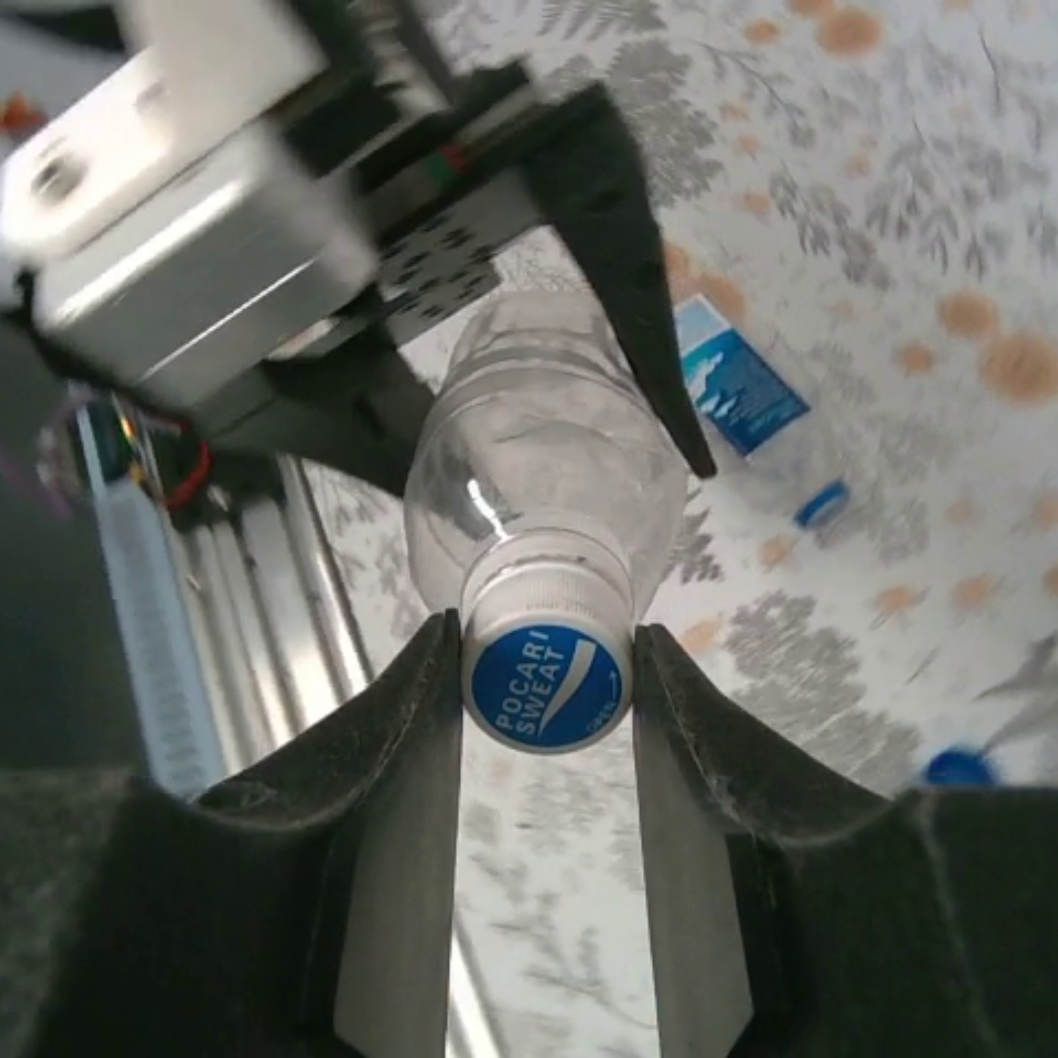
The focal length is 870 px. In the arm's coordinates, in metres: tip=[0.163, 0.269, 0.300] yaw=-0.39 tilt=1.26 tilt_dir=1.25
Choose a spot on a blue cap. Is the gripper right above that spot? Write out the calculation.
Blue cap: pixel (547, 686)
Going straight down, the gripper lands at: (554, 637)
Error right in the image ≈ 0.007 m
Error up in the image ≈ -0.015 m
Image right, in the arm's axes = (cos(yaw), sin(yaw)) = (cos(-0.39), sin(-0.39)) = (0.925, -0.380)
Image up, in the arm's axes = (-sin(yaw), cos(yaw)) = (0.380, 0.925)
Move = error right * image right + error up * image up = 0.007 * (0.925, -0.380) + (-0.015) * (0.380, 0.925) = (0.001, -0.017) m
Target = tip + move = (0.163, 0.269) + (0.001, -0.017) = (0.164, 0.252) m
Distance to move = sqrt(0.001^2 + (-0.017)^2) = 0.017 m
Lined up (within 0.02 m)? 0.017 < 0.02, so yes
